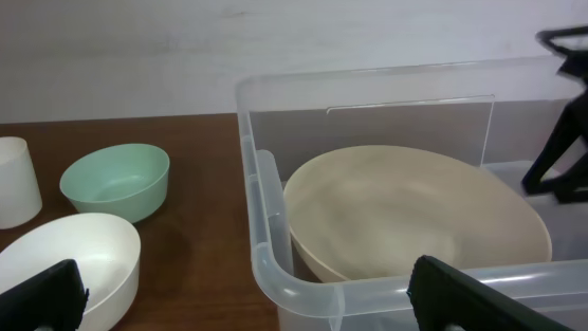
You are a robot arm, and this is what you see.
Question: Starting at the middle of the photo, does the path to the container located at 469,111 head towards or away from the right border?
Answer: towards

Question: Which side of centre would the mint green bowl located at 114,182 appear on in a copy of this photo wrongly mirrored left-to-right once, left or right?
Answer: right

Question: In standard image coordinates, is the x value of the mint green bowl located at 114,182 less than half the image width?
Answer: yes

